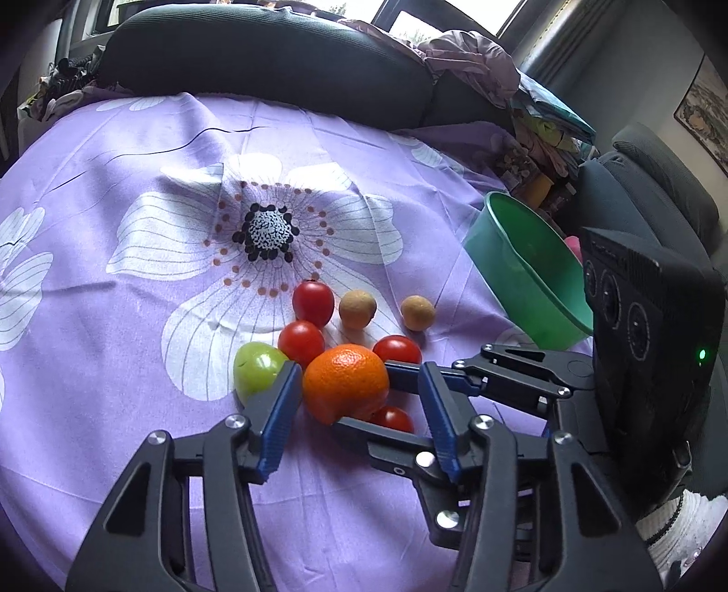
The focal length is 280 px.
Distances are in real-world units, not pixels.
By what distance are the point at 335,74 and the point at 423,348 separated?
526 millimetres

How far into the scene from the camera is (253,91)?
1.256 feet

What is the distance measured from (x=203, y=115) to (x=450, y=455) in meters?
0.41

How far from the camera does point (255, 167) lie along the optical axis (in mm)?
218

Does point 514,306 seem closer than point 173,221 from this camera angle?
No

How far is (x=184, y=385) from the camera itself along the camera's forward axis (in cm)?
11.1

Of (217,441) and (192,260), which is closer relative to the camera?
(217,441)

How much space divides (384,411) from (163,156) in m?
0.31

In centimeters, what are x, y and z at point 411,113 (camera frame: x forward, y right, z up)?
(52.4, 10.3, 41.6)

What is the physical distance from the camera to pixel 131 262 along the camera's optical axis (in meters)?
0.12

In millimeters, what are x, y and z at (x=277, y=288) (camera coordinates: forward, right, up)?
(183, -60, 7)

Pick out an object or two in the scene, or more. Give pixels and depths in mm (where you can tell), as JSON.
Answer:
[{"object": "round table", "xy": [113, 318]}, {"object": "green tomato-like fruit", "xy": [255, 371], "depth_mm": 119}, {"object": "large round orange", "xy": [345, 382], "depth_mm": 124}]

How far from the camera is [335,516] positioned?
9.9 cm

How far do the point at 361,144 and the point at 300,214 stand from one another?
25.6 cm

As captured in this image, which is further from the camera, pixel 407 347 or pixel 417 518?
pixel 407 347

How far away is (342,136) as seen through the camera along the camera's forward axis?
0.38m

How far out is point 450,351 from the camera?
0.21m

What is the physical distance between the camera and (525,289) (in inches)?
7.99
